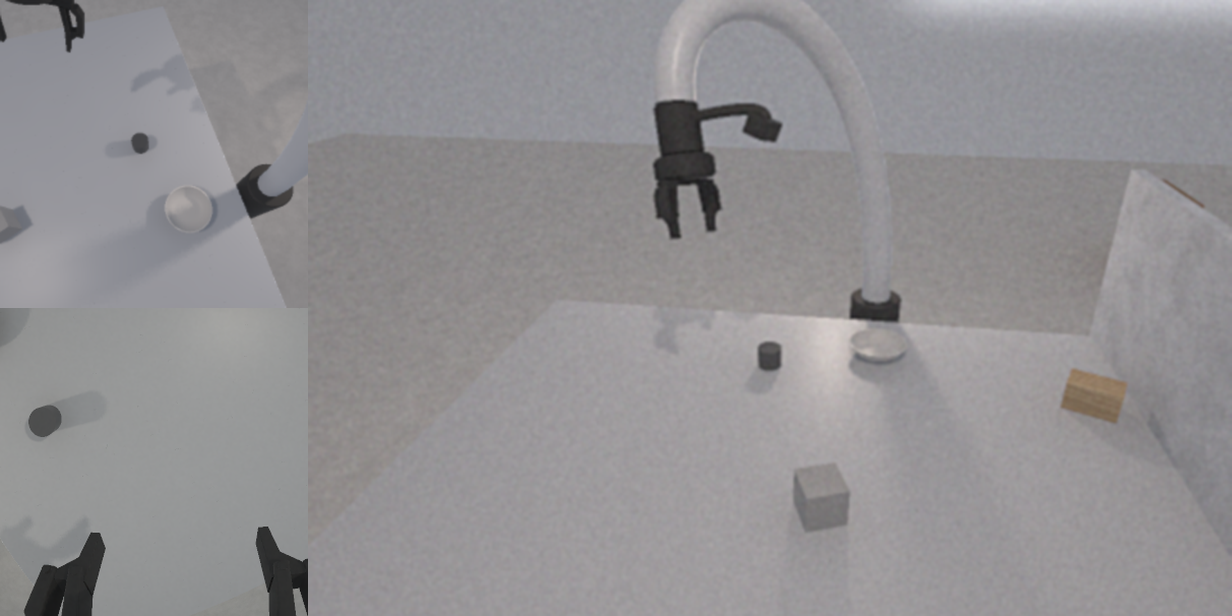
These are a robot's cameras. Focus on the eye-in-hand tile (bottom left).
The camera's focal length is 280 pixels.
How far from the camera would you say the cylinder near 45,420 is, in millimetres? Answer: ~319 mm
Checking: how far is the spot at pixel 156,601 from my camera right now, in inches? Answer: ~17.7 in
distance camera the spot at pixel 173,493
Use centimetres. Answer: ~39.4 cm
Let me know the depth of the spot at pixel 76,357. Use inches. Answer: ~13.0 in
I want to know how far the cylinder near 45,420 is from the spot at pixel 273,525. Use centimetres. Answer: ~38.8 cm
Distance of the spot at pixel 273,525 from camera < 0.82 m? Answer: Yes
